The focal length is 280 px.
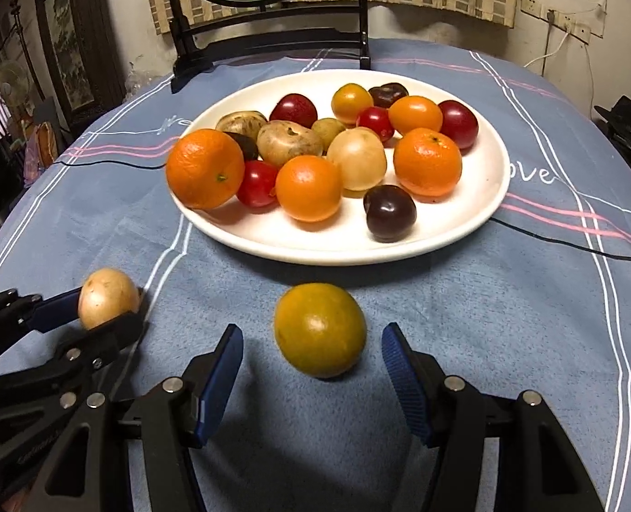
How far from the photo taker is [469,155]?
0.19m

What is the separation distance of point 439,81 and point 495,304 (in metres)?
0.33

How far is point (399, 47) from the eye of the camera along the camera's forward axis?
42.6cm

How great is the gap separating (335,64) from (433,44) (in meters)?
0.26

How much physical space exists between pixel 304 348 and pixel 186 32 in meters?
0.58

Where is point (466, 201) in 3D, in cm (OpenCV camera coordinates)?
(9.6, -3.5, 15.8)

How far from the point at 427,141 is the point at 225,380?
16.1cm

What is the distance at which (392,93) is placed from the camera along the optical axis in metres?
0.23

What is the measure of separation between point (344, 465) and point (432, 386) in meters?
0.06

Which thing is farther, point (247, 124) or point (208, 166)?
point (247, 124)

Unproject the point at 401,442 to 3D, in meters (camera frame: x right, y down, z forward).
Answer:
(0.037, 0.079, 0.096)

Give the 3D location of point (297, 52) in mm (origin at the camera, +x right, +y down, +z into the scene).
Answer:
(-34, -397, 443)

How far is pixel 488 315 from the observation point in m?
0.13

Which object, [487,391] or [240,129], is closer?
[487,391]

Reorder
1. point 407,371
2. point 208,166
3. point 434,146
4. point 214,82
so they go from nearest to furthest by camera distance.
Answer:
point 407,371, point 208,166, point 434,146, point 214,82

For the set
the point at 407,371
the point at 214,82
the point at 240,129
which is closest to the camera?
the point at 407,371

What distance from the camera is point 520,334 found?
116 millimetres

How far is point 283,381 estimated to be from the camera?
119mm

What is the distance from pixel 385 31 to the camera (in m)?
0.78

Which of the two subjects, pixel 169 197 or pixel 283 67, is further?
pixel 283 67

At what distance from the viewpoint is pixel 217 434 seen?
4.09 inches

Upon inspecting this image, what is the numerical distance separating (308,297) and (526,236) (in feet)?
0.51

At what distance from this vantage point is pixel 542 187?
0.17 meters
